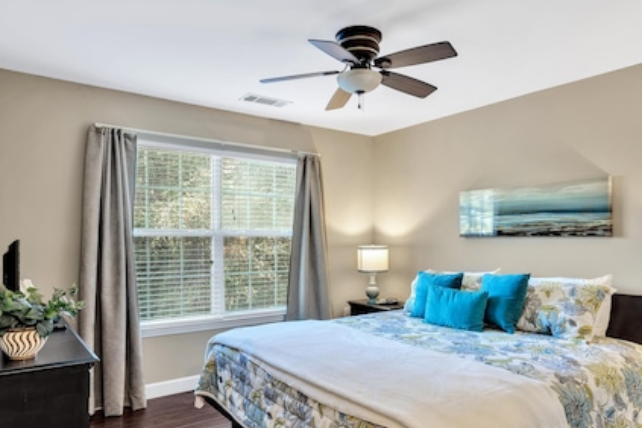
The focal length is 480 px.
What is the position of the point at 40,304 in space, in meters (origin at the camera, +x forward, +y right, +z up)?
(2.12, -1.22, -0.40)

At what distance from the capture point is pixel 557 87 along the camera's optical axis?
3668 millimetres

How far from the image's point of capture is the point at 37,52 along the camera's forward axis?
10.3ft

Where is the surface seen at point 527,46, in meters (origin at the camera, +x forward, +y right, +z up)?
(2.94, 1.26, 1.02)

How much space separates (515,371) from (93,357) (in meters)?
1.88

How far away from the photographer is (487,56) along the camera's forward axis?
311 centimetres

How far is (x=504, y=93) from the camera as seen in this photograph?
3858mm

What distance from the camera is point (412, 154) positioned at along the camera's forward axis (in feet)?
16.2

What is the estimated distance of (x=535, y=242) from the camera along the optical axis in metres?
3.75

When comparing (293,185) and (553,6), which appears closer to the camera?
(553,6)

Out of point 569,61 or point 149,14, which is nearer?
point 149,14

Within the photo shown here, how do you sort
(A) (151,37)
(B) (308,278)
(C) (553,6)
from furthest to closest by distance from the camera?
(B) (308,278) > (A) (151,37) > (C) (553,6)

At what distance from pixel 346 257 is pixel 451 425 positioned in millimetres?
3535

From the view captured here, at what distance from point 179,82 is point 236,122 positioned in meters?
0.85

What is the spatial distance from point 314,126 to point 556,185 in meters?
2.38

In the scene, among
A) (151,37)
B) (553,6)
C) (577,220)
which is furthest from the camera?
(577,220)

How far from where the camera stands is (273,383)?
2455mm

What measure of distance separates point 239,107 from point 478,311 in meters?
2.64

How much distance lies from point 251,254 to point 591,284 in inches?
113

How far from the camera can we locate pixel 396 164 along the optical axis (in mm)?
5121

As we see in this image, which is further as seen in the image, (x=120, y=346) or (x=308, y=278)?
(x=308, y=278)

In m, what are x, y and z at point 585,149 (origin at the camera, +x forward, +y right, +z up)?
(3.49, 1.93, 0.47)

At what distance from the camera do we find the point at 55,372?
6.19 feet
